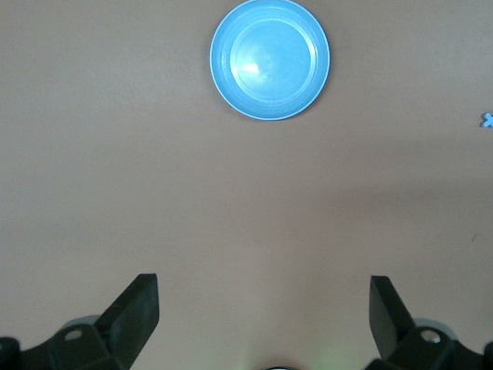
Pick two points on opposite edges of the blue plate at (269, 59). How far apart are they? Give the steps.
True size ≈ 19.8 cm
Edges: (210, 58), (329, 58)
Size in the image = 329 − 210 = 119 px
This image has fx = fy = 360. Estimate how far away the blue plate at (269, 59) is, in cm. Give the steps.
Distance = focal length × true size / size in the image = 360 × 19.8 / 119 = 59.9 cm
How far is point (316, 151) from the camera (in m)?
0.643
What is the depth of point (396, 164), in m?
0.645
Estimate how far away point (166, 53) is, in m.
0.619
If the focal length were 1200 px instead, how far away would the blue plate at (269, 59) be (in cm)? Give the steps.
Distance = focal length × true size / size in the image = 1200 × 19.8 / 119 = 199.7 cm
